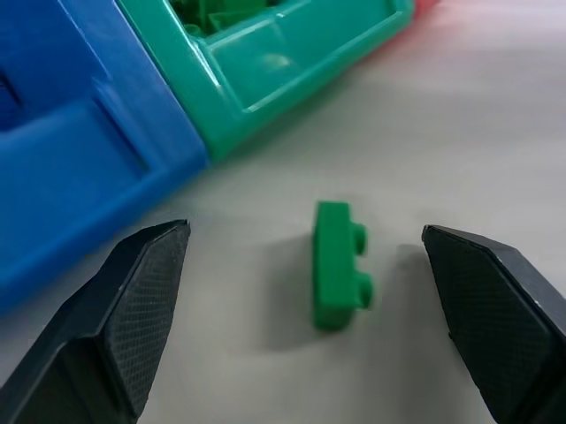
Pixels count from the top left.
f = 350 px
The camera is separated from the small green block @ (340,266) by 9 cm.
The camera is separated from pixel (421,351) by 9 cm.
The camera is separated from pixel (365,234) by 10 cm.
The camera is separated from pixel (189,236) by 11 cm.
